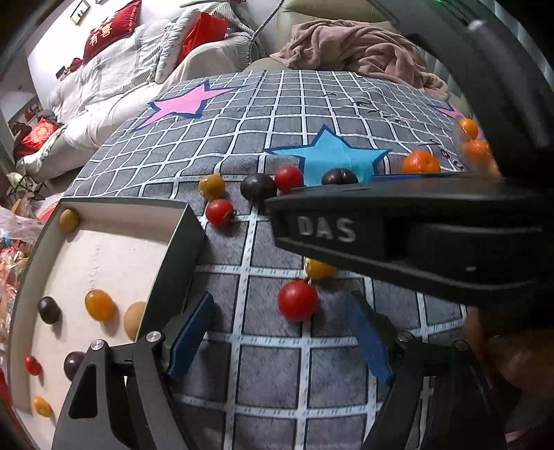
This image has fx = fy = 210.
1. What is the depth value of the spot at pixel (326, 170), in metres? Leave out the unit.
0.175
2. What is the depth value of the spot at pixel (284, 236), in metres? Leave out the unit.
0.079
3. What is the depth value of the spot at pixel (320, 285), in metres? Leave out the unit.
0.127
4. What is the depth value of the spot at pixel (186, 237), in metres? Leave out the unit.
0.122
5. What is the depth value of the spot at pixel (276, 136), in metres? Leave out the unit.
0.216
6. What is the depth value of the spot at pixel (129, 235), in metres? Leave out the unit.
0.150
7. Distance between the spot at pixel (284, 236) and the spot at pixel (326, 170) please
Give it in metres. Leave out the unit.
0.118
